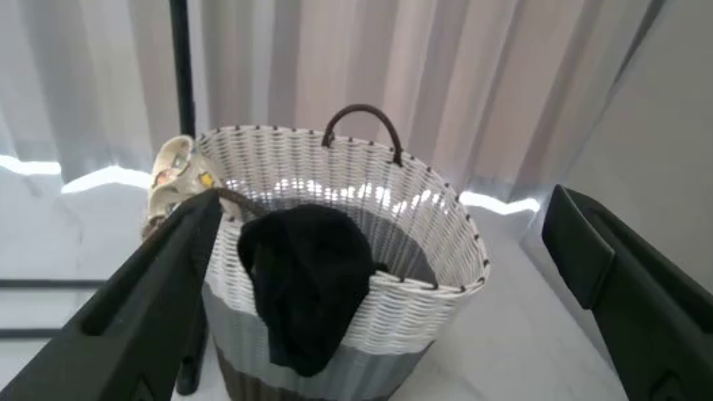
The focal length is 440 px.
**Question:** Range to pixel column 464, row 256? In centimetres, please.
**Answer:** 62.2 centimetres

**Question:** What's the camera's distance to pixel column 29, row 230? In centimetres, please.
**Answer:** 110.8 centimetres

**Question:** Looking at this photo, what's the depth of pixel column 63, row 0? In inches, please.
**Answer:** 45.4 inches

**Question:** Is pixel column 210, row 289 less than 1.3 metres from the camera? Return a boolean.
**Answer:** true

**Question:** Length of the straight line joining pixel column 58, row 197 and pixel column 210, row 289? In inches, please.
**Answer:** 35.7 inches

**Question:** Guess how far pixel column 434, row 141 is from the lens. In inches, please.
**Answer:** 58.1 inches

